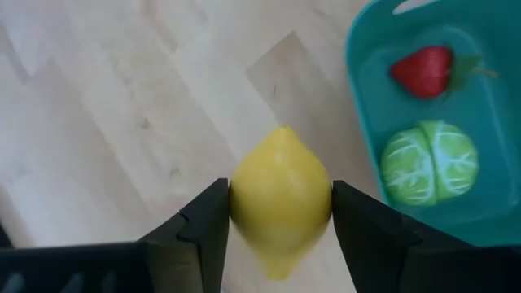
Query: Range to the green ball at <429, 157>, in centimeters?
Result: Looks like 14.3 centimeters.
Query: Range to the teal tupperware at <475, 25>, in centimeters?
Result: Looks like 16.3 centimeters.
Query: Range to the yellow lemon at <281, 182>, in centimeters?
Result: Looks like 9.1 centimeters.
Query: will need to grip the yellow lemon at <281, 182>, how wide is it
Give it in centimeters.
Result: Just about 4.0 centimeters.
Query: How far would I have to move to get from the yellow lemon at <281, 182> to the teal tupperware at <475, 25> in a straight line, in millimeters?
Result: Around 170 millimeters.
